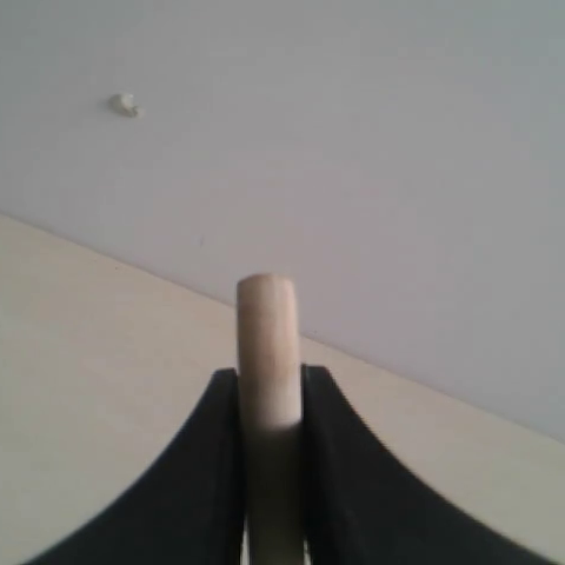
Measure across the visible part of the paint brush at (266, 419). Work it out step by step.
Actual span ≈ 1.0 cm
Endpoints: (240, 420), (301, 418)
Span in the image = √((301 − 240)² + (420 − 418)²) = 61 px
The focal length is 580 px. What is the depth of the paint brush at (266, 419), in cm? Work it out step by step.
Distance = focal length × actual span ÷ span in the image = 580 × 1.0 ÷ 61 = 9.5 cm
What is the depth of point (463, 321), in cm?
43.8
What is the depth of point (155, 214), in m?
0.452
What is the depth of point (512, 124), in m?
0.377
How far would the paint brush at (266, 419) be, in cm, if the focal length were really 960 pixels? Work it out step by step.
Distance = focal length × actual span ÷ span in the image = 960 × 1.0 ÷ 61 = 15.7 cm
